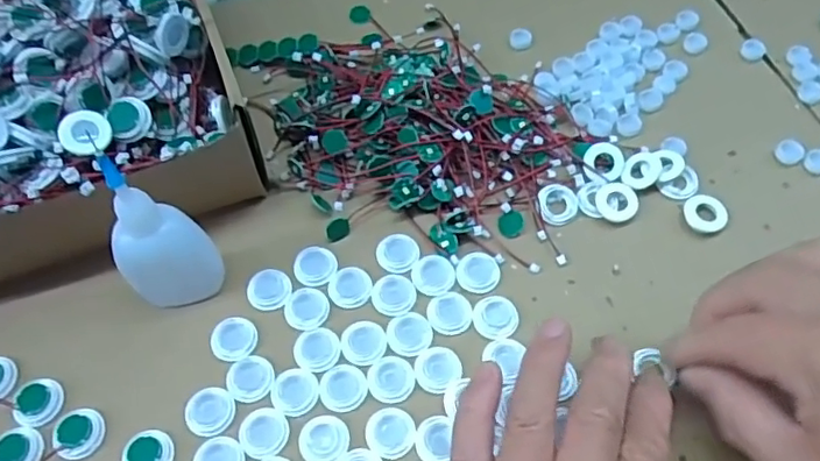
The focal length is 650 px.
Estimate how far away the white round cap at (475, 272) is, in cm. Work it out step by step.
Opposite edges: (455, 272), (500, 272)
Real span ≈ 2.4 cm
Apparent span = 500 - 455 = 45 px
Depth = focal length · real span / apparent span = 650 · 2.4 / 45 = 34.7 cm
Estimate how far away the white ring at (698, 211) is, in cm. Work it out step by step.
Opposite edges: (683, 214), (728, 214)
Real span ≈ 2.5 cm
Apparent span = 728 - 683 = 45 px
Depth = focal length · real span / apparent span = 650 · 2.5 / 45 = 36.1 cm
